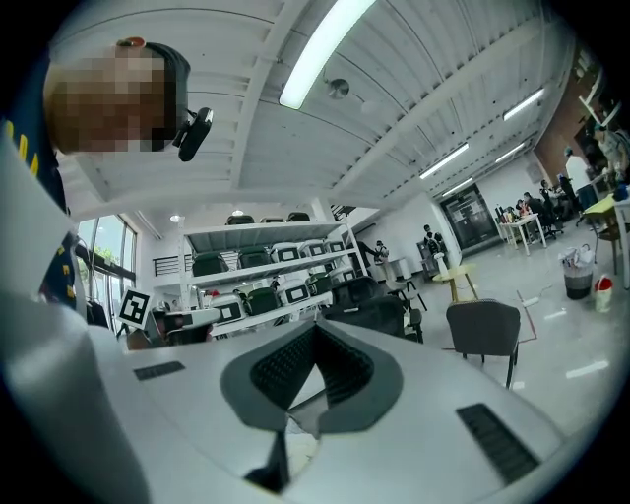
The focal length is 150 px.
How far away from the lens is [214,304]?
1115mm

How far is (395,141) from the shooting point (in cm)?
182.3

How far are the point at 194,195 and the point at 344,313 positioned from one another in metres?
2.322

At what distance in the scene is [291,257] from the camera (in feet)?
5.305

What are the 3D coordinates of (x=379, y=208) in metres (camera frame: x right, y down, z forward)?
(1.944, -1.214, 4.211)

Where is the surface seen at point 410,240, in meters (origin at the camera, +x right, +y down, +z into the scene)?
(3.129, -0.249, 4.367)

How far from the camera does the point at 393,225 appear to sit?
476.1 cm

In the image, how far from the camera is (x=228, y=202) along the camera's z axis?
207.9 centimetres

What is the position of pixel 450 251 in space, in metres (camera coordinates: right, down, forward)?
(4.109, 0.098, 3.604)

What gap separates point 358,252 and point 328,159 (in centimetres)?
157.6

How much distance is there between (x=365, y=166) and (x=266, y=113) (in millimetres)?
1802

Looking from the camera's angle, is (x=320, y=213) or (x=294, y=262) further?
(x=320, y=213)

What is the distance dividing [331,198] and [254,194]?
63.19 inches

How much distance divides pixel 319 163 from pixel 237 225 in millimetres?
1733

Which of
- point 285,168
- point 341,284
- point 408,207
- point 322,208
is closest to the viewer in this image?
point 341,284

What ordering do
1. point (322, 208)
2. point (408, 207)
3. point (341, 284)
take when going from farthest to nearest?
point (408, 207)
point (322, 208)
point (341, 284)

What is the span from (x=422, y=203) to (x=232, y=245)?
529.6cm

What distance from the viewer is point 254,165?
6.231ft

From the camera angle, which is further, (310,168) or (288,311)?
(310,168)

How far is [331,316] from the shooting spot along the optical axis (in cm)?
92.2

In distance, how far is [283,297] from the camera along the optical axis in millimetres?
1464

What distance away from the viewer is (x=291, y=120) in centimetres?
141.1

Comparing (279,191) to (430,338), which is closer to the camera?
(430,338)
